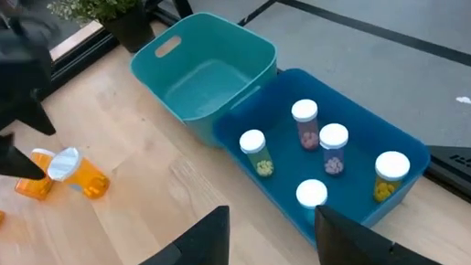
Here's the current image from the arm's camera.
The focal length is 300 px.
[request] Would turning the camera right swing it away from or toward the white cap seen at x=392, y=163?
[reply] toward
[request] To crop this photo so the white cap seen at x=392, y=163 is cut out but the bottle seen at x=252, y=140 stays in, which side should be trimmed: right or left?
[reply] right
